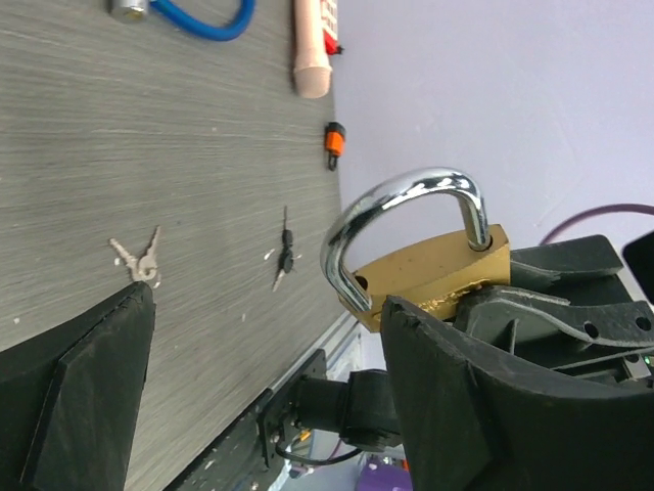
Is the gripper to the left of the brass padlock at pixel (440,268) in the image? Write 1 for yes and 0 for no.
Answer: 1
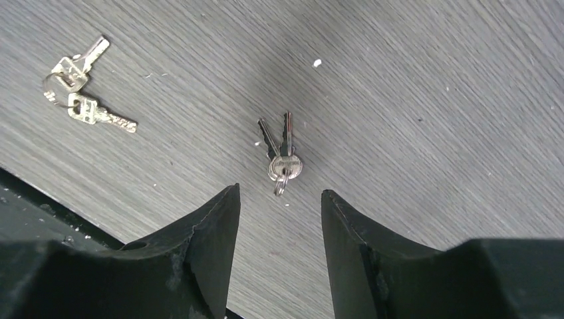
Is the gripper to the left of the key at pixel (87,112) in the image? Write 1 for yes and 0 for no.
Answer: 0
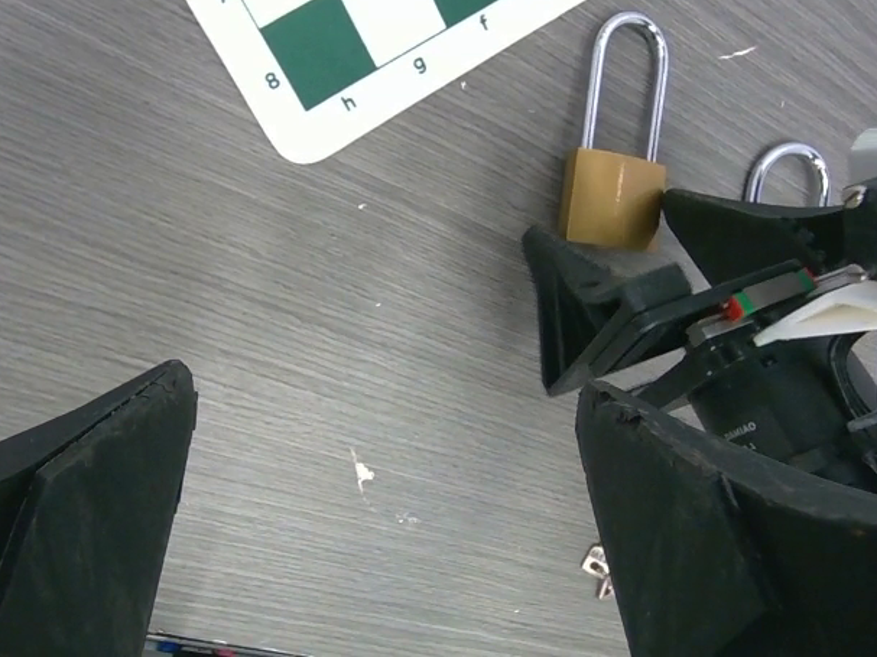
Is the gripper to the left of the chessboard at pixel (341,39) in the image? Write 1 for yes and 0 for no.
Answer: 0
